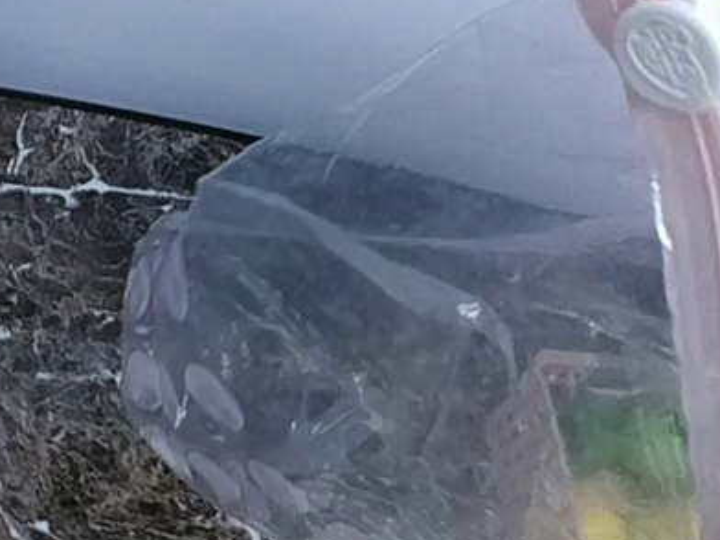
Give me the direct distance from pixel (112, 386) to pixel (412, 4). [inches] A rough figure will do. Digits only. 15
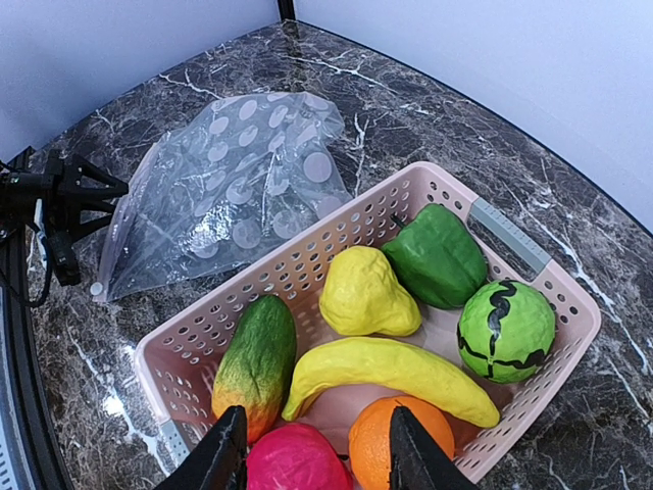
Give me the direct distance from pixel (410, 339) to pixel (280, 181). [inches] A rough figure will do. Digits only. 7
